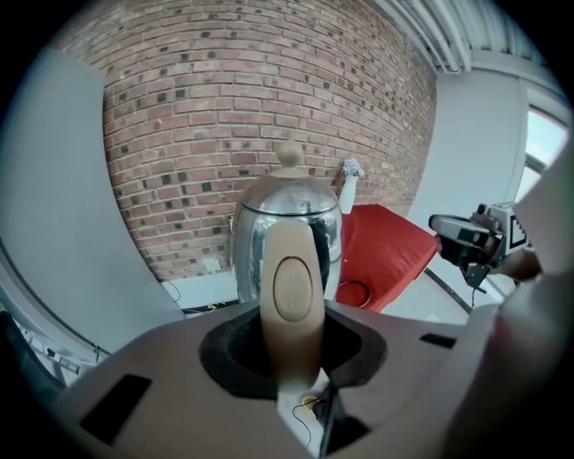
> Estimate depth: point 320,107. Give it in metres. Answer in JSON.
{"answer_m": 0.530}
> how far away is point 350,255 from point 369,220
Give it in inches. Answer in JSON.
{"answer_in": 16.3}
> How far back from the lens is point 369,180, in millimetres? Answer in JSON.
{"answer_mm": 920}
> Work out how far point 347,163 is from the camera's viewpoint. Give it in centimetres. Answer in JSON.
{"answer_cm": 70.9}
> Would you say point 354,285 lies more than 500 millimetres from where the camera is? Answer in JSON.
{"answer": false}
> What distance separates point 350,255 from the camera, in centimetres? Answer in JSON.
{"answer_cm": 48.3}
